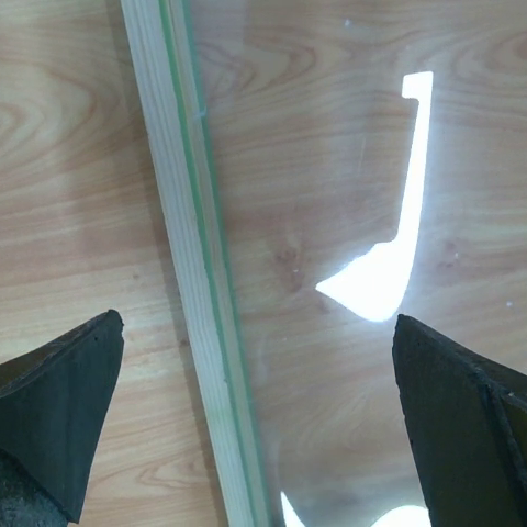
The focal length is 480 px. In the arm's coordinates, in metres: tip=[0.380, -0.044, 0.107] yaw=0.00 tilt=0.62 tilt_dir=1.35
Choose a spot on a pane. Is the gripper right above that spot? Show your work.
Pane: pixel (517, 233)
Spot straight below the gripper: (226, 249)
Gap right in the picture ≈ 0.164 m
Gap up in the picture ≈ 0.005 m
Picture right, in the arm's axes = (cos(yaw), sin(yaw)) = (cos(0.00), sin(0.00)) = (1.000, 0.000)
Picture up, in the arm's axes = (-sin(yaw), cos(yaw)) = (0.000, 1.000)
Move = gap right * picture right + gap up * picture up = 0.164 * (1.000, 0.000) + 0.005 * (0.000, 1.000) = (0.164, 0.005) m
Target = tip + move = (0.380, -0.044) + (0.164, 0.005) = (0.544, -0.039) m
Length of the move = sqrt(0.164^2 + 0.005^2) = 0.164 m
Lined up (within 0.02 m)? 0.164 >= 0.02, so no
